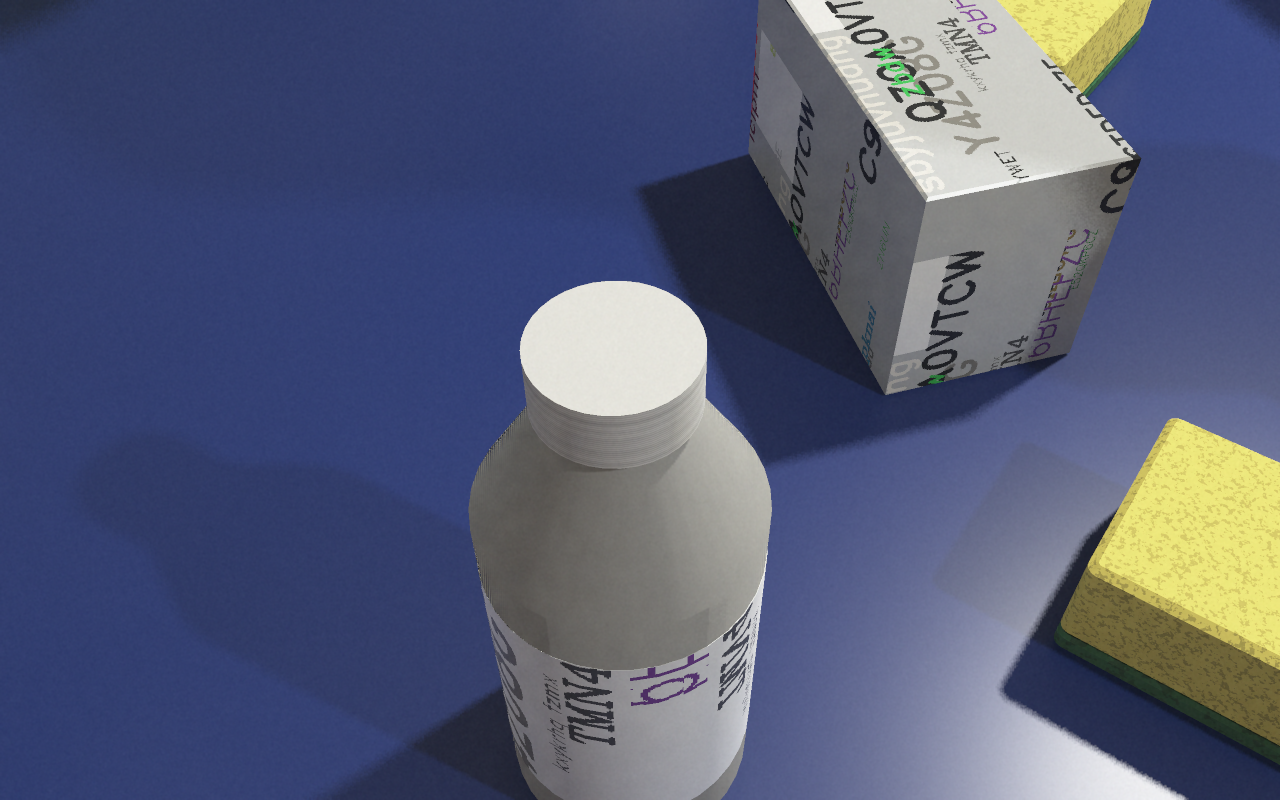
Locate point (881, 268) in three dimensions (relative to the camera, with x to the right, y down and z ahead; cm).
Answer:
(6.9, -3.8, 34.4)

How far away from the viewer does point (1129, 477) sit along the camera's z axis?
0.342 meters

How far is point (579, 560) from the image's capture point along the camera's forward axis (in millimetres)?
201

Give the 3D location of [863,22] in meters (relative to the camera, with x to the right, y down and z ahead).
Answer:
(0.067, -0.114, 0.361)

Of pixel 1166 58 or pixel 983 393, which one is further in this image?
pixel 1166 58

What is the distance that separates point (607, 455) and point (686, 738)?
80 mm

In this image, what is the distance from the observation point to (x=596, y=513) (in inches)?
7.77

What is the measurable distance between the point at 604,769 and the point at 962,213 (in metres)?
0.169

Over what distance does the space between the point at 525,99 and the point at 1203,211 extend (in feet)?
0.825

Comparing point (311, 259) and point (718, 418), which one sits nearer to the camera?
point (718, 418)

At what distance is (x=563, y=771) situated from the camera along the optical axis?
25.4 centimetres

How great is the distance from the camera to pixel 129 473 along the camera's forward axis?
0.348 metres

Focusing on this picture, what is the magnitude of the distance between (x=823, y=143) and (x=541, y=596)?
0.689ft

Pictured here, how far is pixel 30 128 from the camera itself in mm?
459

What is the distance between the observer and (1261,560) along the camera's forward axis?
28.1cm

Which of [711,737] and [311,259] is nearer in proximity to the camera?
[711,737]

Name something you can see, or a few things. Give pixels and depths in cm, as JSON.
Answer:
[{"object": "box", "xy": [936, 179], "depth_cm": 31.1}]

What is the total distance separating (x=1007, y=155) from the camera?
318 millimetres
